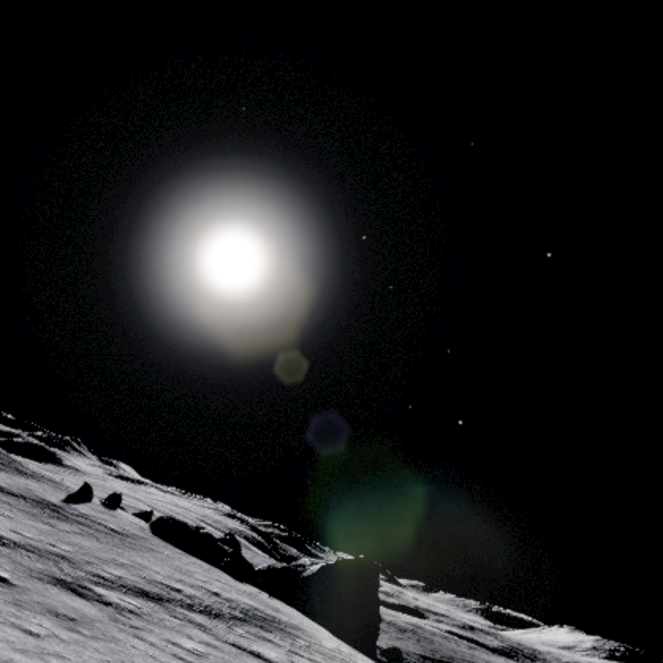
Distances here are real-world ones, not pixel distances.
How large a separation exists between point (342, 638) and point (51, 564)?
69.7 feet

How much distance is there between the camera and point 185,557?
31.8 m

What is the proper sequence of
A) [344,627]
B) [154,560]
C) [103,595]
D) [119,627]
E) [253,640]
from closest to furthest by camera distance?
[119,627] < [103,595] < [253,640] < [154,560] < [344,627]

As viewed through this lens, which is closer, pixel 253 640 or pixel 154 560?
pixel 253 640

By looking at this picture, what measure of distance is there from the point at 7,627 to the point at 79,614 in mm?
3089

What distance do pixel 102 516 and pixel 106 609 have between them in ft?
77.4

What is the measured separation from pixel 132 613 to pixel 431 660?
196 ft

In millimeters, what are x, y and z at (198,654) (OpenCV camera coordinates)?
(-3861, 9419, 13330)

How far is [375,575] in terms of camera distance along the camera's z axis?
40.1 m

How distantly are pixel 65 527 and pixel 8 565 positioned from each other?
12.3m

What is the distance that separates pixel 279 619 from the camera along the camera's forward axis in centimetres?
2428

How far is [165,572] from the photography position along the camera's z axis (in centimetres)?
2421

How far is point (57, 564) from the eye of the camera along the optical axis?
17397 millimetres

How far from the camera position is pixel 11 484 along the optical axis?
3300 cm

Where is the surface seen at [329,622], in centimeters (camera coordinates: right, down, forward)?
(-16, 2075, 3323)

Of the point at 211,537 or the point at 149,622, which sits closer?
the point at 149,622

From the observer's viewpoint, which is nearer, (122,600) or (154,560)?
(122,600)

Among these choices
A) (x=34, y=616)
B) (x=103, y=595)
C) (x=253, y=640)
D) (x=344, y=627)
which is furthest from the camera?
(x=344, y=627)

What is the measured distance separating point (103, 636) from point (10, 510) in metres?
17.1

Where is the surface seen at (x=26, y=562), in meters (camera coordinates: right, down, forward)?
(-10.45, 7.98, 15.84)

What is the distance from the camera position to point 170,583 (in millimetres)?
22009

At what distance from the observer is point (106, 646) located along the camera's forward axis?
11.1 meters

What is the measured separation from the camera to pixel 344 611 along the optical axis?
34.4 meters
